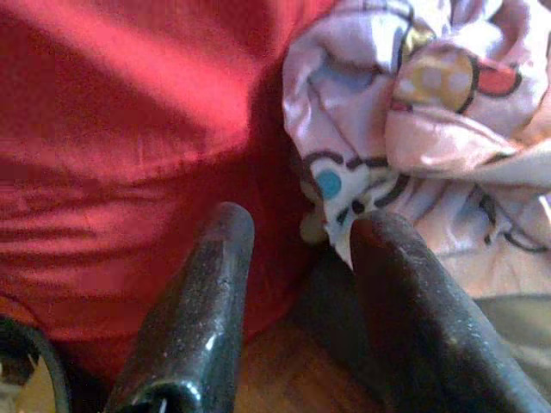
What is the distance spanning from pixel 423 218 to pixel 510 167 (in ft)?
0.252

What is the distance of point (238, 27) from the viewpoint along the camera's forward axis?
202 mm

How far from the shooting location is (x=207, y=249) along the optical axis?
7.3cm

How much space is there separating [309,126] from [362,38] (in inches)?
3.18

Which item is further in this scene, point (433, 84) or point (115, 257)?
point (115, 257)

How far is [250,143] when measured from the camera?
0.294 m

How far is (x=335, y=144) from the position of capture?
0.275 metres

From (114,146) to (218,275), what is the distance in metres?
0.158

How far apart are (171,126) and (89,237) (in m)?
0.109

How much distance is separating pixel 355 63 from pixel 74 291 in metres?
0.299

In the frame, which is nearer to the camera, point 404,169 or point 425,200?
point 404,169

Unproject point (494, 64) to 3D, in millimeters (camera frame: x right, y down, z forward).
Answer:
(145, -94, 220)

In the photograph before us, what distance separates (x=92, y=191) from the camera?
0.218 metres

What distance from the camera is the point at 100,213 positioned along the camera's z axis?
24.1cm

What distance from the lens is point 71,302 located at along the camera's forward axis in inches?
11.65

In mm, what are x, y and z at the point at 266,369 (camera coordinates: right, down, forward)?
(-12, 274, 579)

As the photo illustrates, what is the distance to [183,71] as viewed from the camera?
7.41 inches

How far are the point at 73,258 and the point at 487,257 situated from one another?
31.6 cm

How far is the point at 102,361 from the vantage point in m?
0.395

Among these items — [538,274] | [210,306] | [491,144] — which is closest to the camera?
[210,306]

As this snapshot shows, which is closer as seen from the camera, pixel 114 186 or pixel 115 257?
pixel 114 186

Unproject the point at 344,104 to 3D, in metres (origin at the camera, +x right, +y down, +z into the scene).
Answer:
(0.058, -0.085, 0.280)

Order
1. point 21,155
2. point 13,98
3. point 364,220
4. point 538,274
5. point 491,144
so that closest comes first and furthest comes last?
point 364,220 < point 13,98 < point 21,155 < point 491,144 < point 538,274
